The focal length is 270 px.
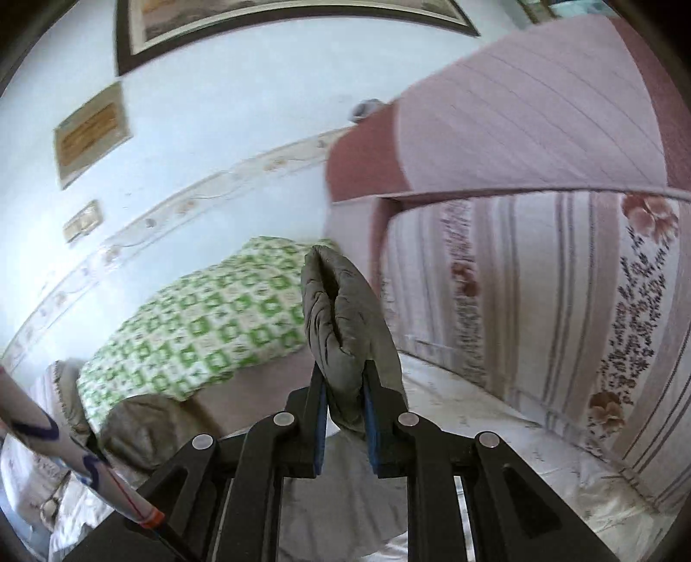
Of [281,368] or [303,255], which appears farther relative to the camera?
[303,255]

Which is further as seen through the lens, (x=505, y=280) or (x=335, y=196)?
(x=335, y=196)

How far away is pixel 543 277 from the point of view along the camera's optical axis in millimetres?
254

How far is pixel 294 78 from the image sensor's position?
68.5cm

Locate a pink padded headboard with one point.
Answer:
[539,108]

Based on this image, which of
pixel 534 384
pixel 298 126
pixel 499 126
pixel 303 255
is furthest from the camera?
pixel 298 126

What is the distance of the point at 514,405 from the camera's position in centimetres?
33.4

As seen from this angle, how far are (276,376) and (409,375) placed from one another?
0.957 ft

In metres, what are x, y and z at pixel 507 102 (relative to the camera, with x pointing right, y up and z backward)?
(0.219, 0.259, -0.227)

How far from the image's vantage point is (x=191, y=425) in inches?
16.07

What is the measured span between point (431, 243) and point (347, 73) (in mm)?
838

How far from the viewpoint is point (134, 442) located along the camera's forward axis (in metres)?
0.36

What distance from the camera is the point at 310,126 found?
76.0 centimetres

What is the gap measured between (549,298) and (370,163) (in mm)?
472

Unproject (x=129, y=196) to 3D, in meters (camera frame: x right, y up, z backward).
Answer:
(-0.655, 0.314, -0.583)

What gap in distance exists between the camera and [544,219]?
0.24m

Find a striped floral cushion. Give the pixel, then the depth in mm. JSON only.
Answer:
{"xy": [561, 324], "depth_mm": 237}

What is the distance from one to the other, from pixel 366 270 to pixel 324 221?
12.29 inches

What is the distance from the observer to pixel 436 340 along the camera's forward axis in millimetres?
472
